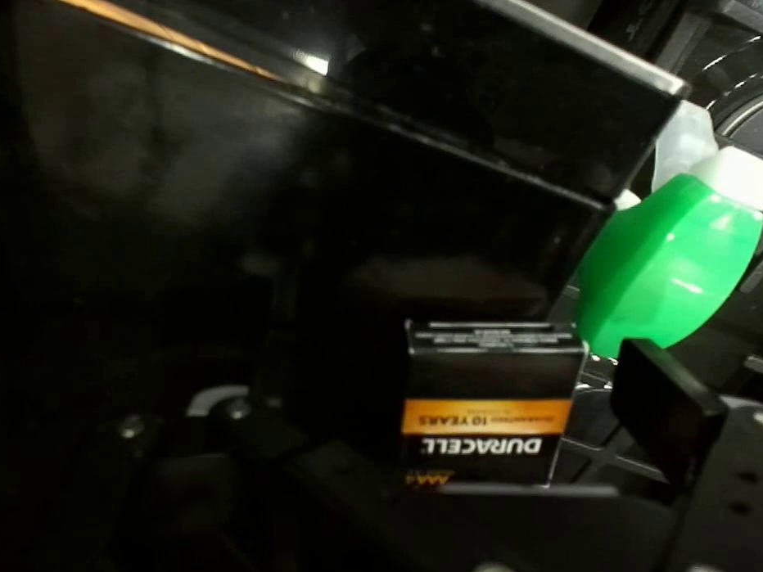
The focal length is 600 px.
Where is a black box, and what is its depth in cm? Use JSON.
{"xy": [495, 371], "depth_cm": 14.7}
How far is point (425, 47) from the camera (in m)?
0.12
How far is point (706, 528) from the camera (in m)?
0.08
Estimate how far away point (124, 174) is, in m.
0.13
